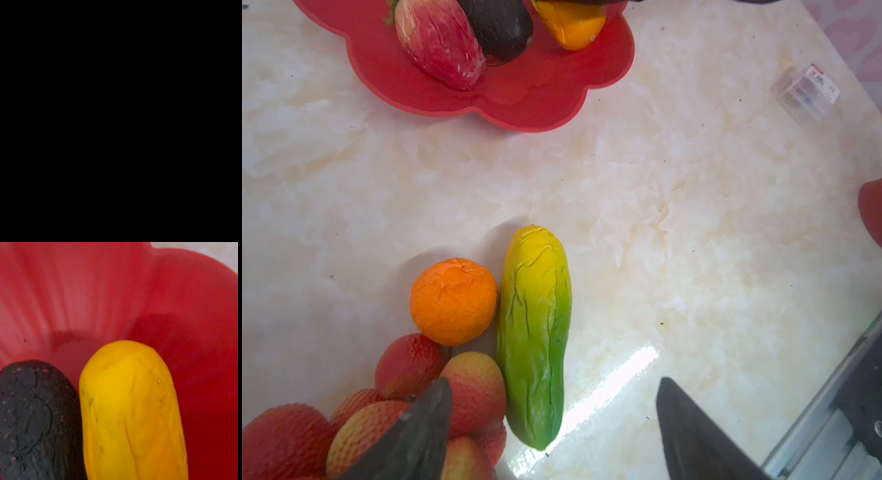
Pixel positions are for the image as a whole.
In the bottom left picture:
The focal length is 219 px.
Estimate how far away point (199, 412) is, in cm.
12.1
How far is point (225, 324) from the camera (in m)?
0.105
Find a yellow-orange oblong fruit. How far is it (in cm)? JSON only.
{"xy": [130, 424], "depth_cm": 7.7}
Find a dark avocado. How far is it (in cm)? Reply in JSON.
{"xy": [32, 444], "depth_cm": 9.5}
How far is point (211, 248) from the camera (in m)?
0.163
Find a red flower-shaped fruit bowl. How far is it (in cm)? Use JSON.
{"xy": [62, 282], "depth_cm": 13.2}
